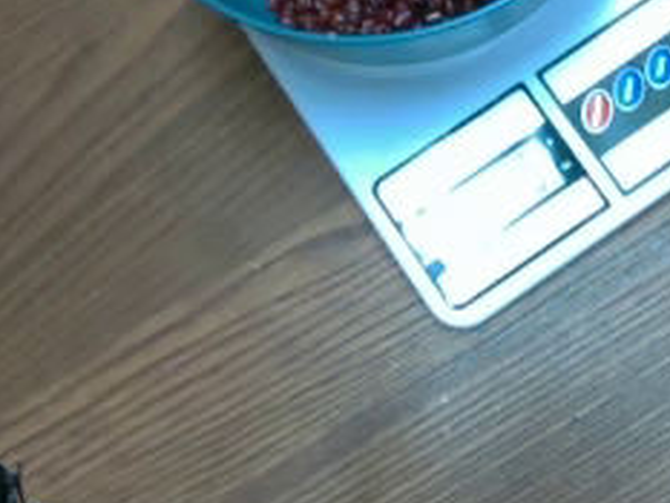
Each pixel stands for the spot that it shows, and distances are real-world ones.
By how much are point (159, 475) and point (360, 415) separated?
78mm

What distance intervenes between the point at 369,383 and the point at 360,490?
0.04 metres

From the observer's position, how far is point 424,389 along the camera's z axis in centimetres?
34.6

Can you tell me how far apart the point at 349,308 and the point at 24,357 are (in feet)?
0.42

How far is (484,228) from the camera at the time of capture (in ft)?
1.09

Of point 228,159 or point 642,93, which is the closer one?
point 642,93

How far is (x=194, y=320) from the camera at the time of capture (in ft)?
1.22

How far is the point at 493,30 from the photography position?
29.5cm

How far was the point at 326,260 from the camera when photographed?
14.33 inches

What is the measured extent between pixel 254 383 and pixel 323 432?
3.2 cm

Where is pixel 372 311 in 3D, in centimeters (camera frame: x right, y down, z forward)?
(1.5, 2.2, 35.6)

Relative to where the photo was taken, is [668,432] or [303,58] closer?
[668,432]

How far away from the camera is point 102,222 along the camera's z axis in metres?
0.39

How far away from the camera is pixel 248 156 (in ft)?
1.25

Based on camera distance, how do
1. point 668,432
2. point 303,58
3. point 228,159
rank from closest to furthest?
point 668,432, point 303,58, point 228,159

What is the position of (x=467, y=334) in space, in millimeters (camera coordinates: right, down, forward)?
(49, 31, 345)

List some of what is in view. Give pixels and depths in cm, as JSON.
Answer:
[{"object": "scale", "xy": [565, 145], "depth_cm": 33.0}]

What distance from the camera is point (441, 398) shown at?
34.4 centimetres
